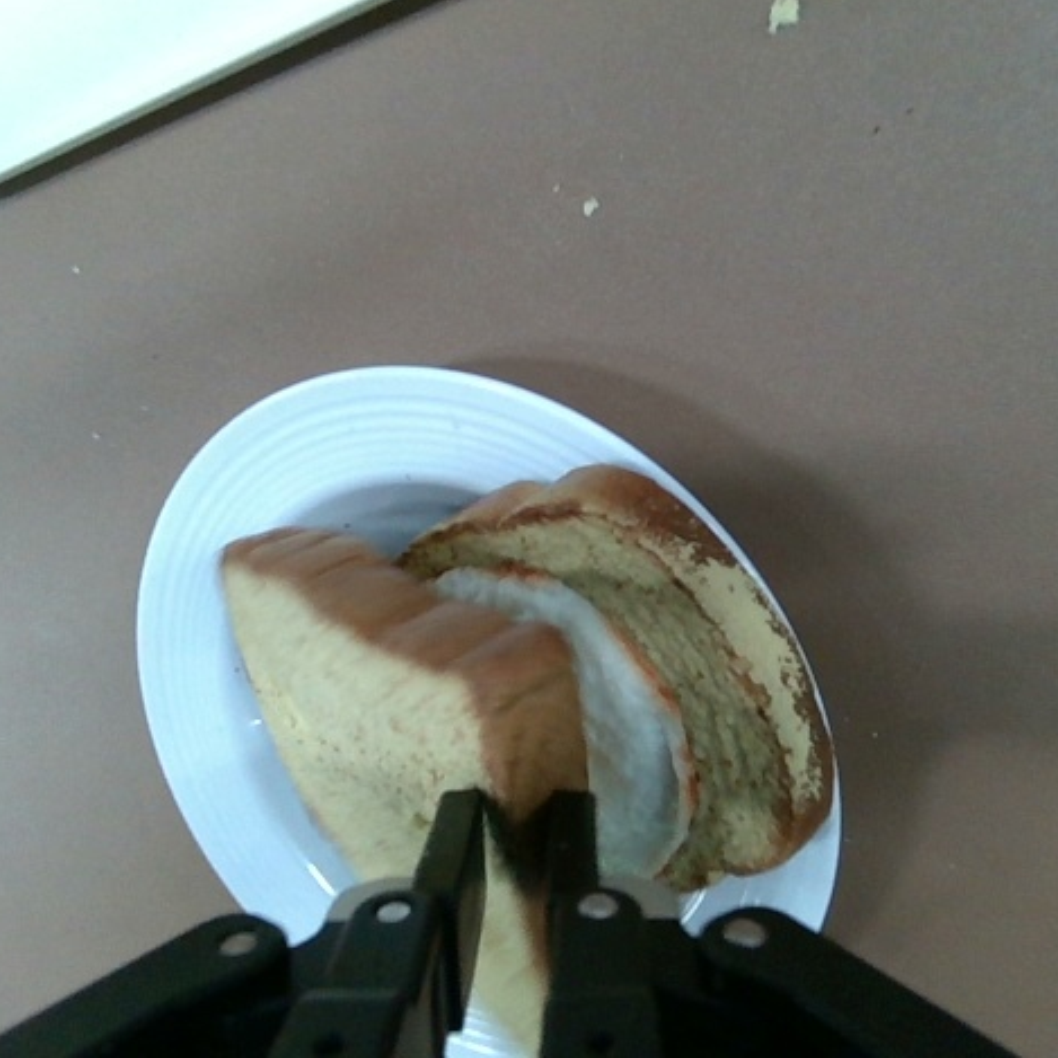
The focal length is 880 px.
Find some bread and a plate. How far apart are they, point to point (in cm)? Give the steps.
Bread: at (603, 529), depth ≈ 17.8 cm
Plate: at (377, 450), depth ≈ 22.1 cm
Difference across the image ≈ 5.9 cm
Depth difference = 22.1 - 17.8 = 4.3 cm
Straight-line distance = √(difference across the image² + depth difference²) = √(5.9² + 4.3²) = 7.3 cm
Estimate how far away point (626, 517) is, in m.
0.18
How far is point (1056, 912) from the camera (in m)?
0.22
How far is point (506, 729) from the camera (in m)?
0.15
